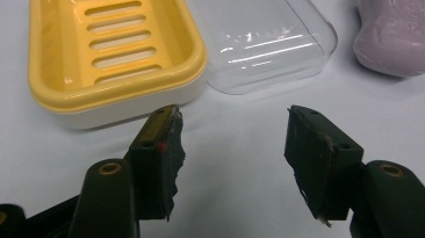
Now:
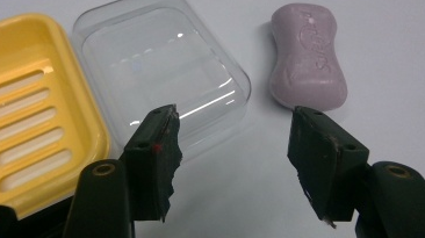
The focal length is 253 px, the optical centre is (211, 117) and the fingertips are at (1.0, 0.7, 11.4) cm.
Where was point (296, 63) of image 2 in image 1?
[388, 22]
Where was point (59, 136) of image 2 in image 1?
[151, 54]
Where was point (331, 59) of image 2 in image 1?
[424, 24]
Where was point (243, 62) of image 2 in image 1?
[329, 17]
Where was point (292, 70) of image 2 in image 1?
[383, 28]
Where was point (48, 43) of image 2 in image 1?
out of view
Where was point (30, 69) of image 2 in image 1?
out of view
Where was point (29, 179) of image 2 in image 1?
[122, 78]
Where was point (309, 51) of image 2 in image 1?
[402, 15]
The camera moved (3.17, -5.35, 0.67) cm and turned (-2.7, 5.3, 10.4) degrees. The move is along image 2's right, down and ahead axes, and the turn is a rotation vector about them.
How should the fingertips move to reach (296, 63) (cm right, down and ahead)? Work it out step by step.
Match in image 1: (388, 22)
Lens distortion: small
With the camera's turn undone = (388, 22) rotated by (2.7, -5.3, -10.4) degrees = (339, -14)
Disparity in y = -14 - 63 = -77 px
Pixels from centre = -14 - 117 = -131 px
Depth = (focal length · move down - pixels from centre · move ahead) / disparity = (253 · (-5.35) - (-131) · 0.67) / (-77) = (-1353.55 - (-87.77)) / (-77) = -1265.78 / (-77) = 16.4 cm
Right of the camera = (x - centre x) · depth / focal length = (296 - 211) · 16.4 / 253 = 5.5 cm
Down from the camera = (y - centre y) · depth / focal length = (63 - 117) · 16.4 / 253 = -3.5 cm
From the fingertips = (right, down, depth) - fingertips = (5.5, -3.5, 16.4) - (1.0, 0.7, 11.4) = (4.5, -4.2, 5.0) cm
If I closed now, would that point be between the fingertips? no
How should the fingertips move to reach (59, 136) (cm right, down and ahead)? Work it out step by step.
Match in image 1: (151, 54)
Lens distortion: small
With the camera's turn undone = (151, 54) rotated by (2.7, -5.3, -10.4) degrees = (113, 54)
Disparity in y = 54 - 136 = -82 px
Pixels from centre = 54 - 117 = -63 px
Depth = (focal length · move down - pixels from centre · move ahead) / disparity = (253 · (-5.35) - (-63) · 0.67) / (-82) = (-1353.55 - (-42.21)) / (-82) = -1311.34 / (-82) = 16.0 cm
Right of the camera = (x - centre x) · depth / focal length = (59 - 211) · 16.0 / 253 = -9.6 cm
Down from the camera = (y - centre y) · depth / focal length = (136 - 117) · 16.0 / 253 = 1.2 cm
From the fingertips = (right, down, depth) - fingertips = (-9.6, 1.2, 16.0) - (1.0, 0.7, 11.4) = (-10.6, 0.5, 4.6) cm
If I closed now, would that point be between the fingertips? no
